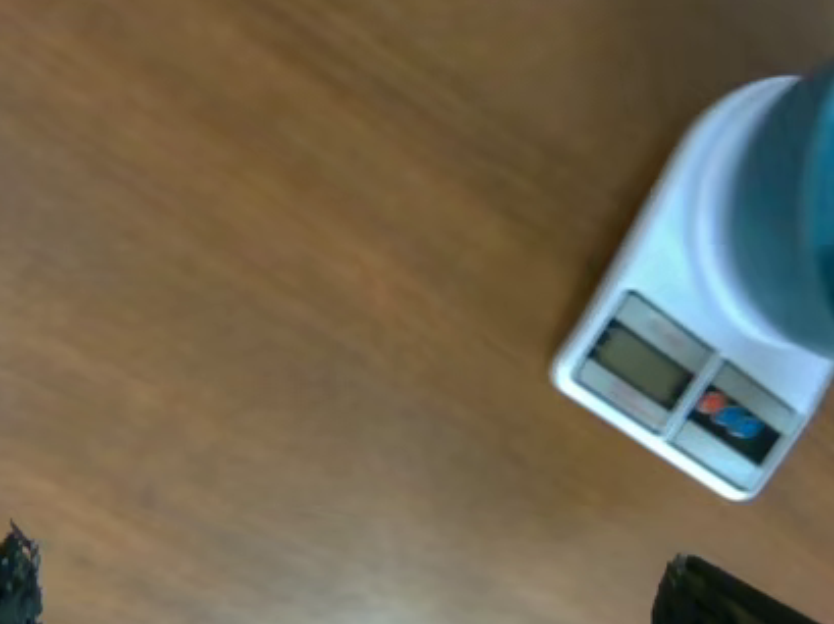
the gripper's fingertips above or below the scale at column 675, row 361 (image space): below
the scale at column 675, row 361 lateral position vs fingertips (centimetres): right: 17.1
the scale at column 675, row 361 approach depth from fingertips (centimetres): 24.6
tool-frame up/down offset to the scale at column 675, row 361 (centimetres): down: 8.9
